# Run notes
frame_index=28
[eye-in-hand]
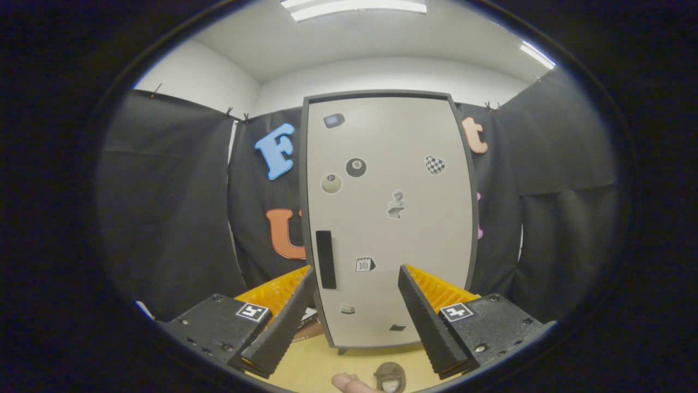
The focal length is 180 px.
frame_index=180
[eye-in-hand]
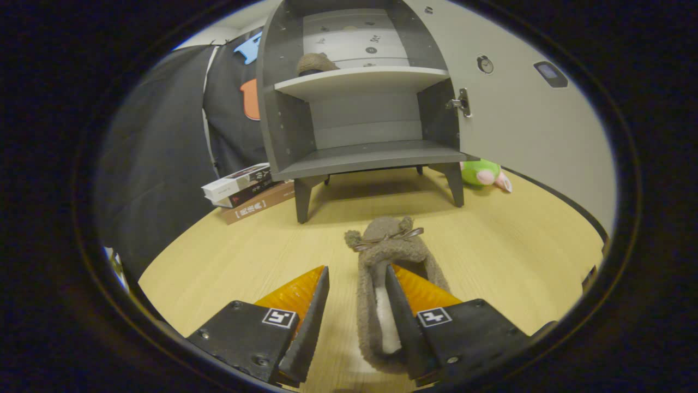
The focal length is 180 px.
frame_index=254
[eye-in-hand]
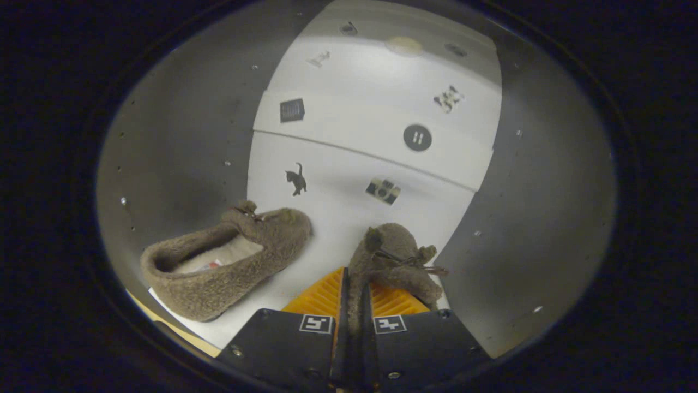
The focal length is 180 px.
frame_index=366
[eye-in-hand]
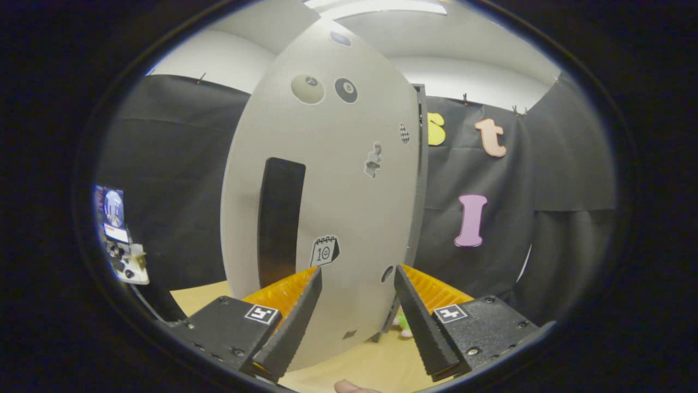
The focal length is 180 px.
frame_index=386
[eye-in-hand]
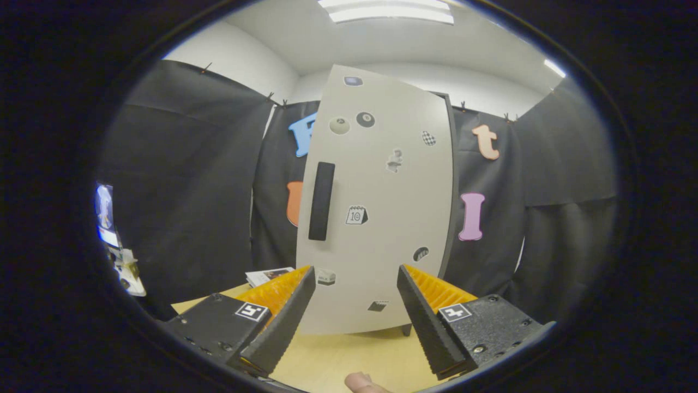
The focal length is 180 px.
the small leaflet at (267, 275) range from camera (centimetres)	63.2
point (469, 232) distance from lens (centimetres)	84.4
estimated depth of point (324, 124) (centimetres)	28.9
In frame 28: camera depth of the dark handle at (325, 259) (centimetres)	35.1
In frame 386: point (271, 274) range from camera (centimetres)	64.8
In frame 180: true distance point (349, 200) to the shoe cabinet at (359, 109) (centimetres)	28.1
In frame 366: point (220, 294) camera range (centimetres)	51.9
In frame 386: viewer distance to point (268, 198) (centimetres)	104.8
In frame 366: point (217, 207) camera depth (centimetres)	91.1
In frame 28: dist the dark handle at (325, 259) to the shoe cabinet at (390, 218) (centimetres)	16.4
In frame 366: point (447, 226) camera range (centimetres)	82.5
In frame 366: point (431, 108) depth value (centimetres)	86.6
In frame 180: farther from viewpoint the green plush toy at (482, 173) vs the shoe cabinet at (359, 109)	shoe cabinet
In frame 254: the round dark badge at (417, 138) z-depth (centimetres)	20.0
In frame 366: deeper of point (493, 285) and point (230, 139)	point (230, 139)
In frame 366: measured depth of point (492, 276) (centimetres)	70.7
